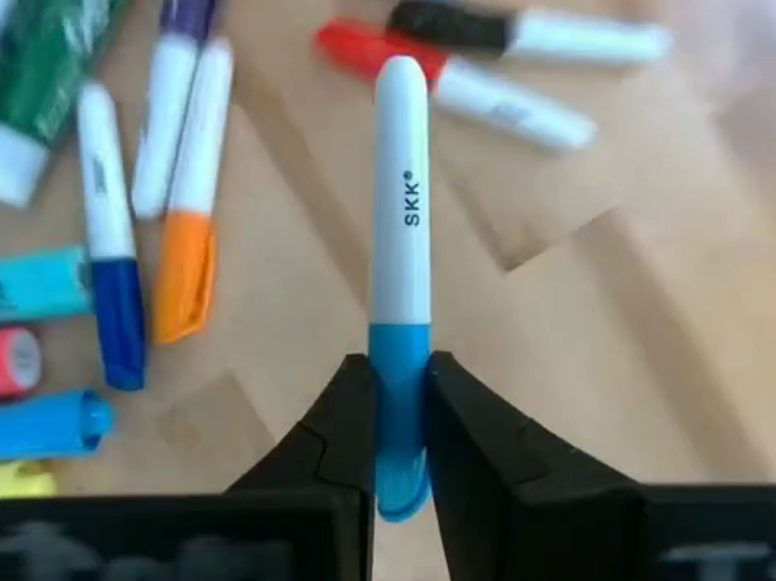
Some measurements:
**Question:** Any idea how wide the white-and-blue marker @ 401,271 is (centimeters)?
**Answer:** 1.1 cm

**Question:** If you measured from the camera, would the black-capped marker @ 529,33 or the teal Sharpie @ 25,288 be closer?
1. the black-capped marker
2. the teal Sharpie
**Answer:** 2

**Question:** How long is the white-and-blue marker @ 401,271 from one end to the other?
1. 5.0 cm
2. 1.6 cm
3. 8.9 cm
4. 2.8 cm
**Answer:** 3

